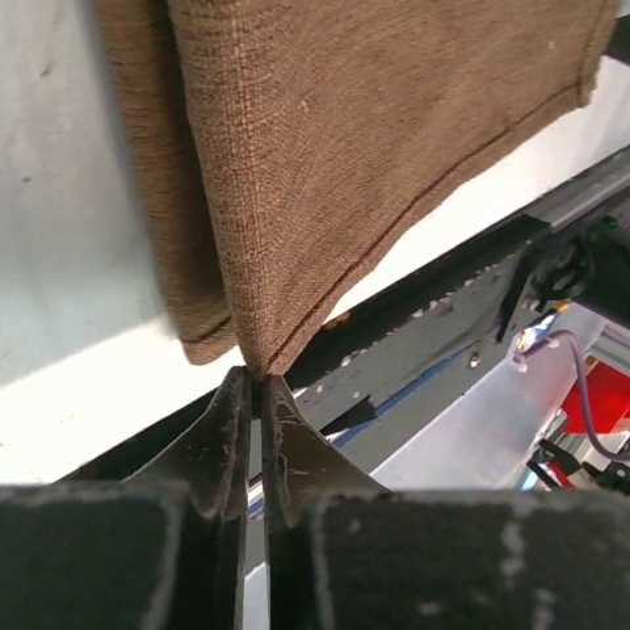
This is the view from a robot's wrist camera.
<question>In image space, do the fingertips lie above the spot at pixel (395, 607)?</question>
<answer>Yes.</answer>
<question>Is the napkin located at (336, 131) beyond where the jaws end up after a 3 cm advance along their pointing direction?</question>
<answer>Yes.</answer>
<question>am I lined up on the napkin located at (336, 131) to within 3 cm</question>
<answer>No.</answer>
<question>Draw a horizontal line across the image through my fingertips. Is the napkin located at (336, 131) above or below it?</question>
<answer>Above.</answer>
